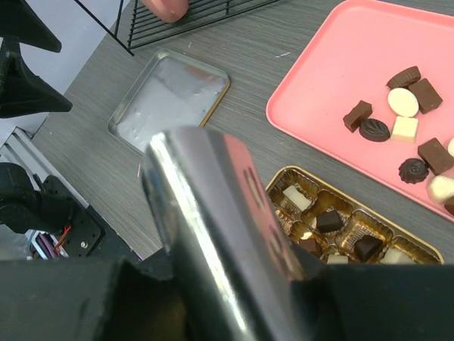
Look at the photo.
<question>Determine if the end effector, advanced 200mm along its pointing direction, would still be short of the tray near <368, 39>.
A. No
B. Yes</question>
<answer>B</answer>
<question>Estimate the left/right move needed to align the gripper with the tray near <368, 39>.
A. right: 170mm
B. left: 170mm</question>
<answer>A</answer>
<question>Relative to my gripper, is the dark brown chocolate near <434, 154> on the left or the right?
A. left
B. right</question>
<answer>B</answer>
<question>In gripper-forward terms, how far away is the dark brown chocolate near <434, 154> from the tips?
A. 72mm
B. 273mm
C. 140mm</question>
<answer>C</answer>
